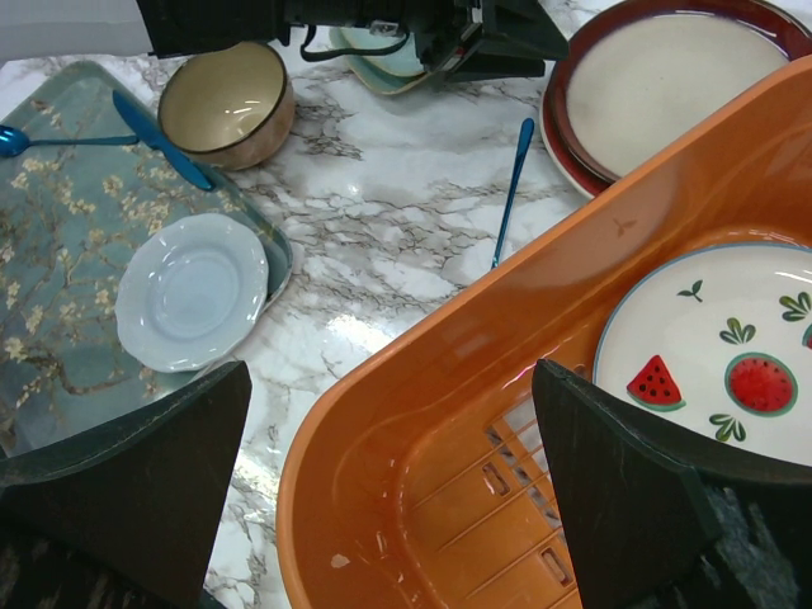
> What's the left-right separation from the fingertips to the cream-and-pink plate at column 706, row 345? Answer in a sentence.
The lateral offset of the cream-and-pink plate from the gripper fingertips is 20.3 centimetres to the right.
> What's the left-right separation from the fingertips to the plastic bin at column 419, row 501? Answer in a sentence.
The lateral offset of the plastic bin from the gripper fingertips is 1.3 centimetres to the right.
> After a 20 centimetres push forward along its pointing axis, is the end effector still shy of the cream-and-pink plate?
no
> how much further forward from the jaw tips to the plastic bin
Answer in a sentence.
Counting only the direction the gripper points, the plastic bin is ahead of the jaw tips by 3.7 centimetres.
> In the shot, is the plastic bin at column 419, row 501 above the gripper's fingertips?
No.
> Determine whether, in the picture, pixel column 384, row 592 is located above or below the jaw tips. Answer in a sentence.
Pixel column 384, row 592 appears below the jaw tips in the picture.
